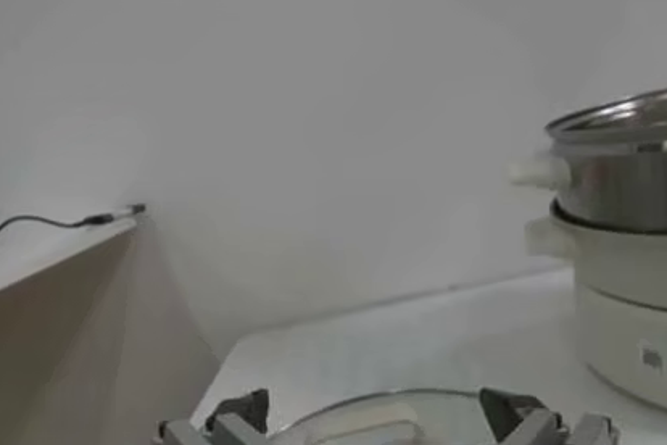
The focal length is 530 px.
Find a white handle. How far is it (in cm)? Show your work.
Position in the image: (542, 171)
Opposite edges: (511, 170), (569, 170)
Span in pixels = 569 - 511 = 58 px
Physical span ≈ 4.6 cm
Depth = focal length · physical span / span in pixels = 530 · 4.6 / 58 = 42.0 cm
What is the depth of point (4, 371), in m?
0.848
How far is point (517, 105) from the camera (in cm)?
68.6
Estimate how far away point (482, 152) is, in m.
0.707
